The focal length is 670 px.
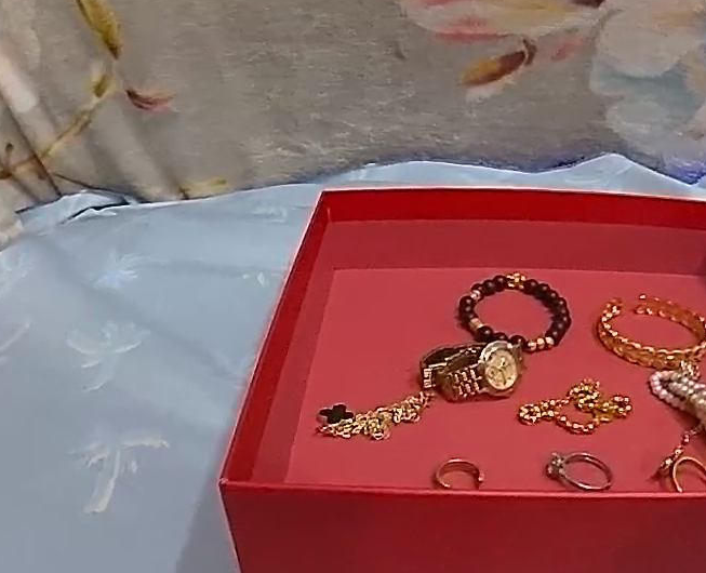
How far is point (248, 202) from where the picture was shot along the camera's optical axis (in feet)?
1.57

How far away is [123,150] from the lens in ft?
1.68

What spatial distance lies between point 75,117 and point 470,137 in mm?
310

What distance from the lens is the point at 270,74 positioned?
0.47 metres

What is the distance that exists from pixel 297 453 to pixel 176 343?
0.10 meters

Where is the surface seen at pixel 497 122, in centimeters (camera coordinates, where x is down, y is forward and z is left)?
(-12.5, 47.9, -10.6)

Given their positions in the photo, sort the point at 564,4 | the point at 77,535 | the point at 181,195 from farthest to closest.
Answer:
the point at 181,195, the point at 564,4, the point at 77,535

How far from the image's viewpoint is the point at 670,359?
281mm

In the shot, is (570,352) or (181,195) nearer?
(570,352)

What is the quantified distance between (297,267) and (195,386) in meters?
0.07

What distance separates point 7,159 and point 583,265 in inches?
18.63

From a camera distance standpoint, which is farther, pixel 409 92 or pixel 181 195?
pixel 181 195

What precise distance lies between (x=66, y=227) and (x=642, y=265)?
1.282ft

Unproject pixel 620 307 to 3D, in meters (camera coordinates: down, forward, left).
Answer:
(0.006, 0.326, -0.138)

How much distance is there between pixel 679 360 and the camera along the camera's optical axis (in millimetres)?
280

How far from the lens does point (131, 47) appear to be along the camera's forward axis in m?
0.46

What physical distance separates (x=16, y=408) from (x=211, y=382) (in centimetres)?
9.5

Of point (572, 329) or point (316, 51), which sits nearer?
point (572, 329)

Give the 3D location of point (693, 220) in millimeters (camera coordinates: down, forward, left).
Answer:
(-47, 352, -196)

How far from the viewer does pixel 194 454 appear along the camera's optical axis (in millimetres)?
242

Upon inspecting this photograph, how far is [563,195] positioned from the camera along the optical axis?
35.5 centimetres

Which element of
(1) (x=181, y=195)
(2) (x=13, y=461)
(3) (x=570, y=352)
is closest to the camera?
(2) (x=13, y=461)

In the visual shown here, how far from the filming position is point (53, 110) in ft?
1.63
